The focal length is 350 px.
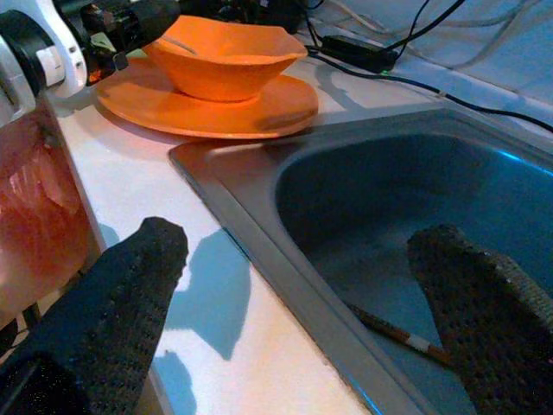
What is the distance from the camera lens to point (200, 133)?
25.4 centimetres

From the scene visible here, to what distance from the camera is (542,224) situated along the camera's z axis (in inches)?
15.20

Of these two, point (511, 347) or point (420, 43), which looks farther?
point (420, 43)

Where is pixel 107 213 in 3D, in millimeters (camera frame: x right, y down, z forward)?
(-102, 6, 208)

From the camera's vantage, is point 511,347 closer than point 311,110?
Yes

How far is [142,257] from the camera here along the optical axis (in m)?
0.07

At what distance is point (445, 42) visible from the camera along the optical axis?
520 mm

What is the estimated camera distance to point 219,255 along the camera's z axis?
0.637 ft

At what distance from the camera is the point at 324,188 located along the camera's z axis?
0.36 meters

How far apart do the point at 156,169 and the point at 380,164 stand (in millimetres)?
252

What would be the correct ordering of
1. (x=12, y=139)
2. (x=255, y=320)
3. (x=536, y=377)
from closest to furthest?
(x=536, y=377)
(x=255, y=320)
(x=12, y=139)

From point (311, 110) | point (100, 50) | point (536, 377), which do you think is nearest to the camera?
point (536, 377)

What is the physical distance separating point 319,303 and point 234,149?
16.1cm

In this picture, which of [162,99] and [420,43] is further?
[420,43]

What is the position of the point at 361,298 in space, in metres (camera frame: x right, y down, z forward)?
(0.099, 0.112, 0.407)

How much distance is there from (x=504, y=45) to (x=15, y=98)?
545 mm

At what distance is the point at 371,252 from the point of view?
0.45 meters

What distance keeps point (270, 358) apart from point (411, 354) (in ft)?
0.89

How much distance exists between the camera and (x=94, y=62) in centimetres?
24.0

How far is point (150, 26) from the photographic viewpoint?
0.854 ft

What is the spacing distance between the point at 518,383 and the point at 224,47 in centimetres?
43.3

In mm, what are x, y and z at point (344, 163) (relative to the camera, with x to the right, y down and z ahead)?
(69, -41, 360)

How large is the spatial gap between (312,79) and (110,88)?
0.28 meters
